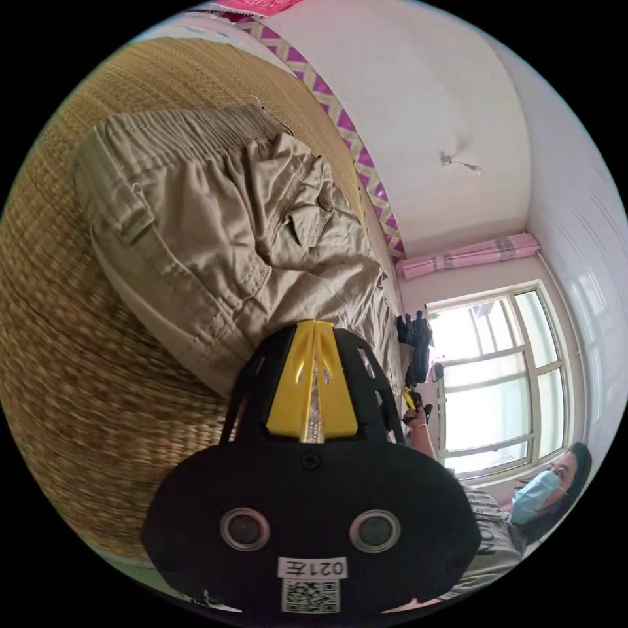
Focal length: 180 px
**From where this photo was taken, how far away is the point at (464, 366)?**
The camera is 5.8 feet from the point at (464, 366).

**Compute the depth difference, the point at (417, 252) minus the point at (375, 177).**
By about 2.6 feet.

**Need the farther of the point at (452, 324) and the point at (377, 174) from the camera.**
The point at (452, 324) is farther.

**distance from camera to the point at (445, 447)?**
Around 4.8 feet.

**Tell me how far into the scene the point at (458, 324) sits, measured from the camera.**
6.6 feet from the camera.

**Please determine how far apart the point at (375, 177) and the point at (458, 324) are.**
Around 6.8 feet, point to point.

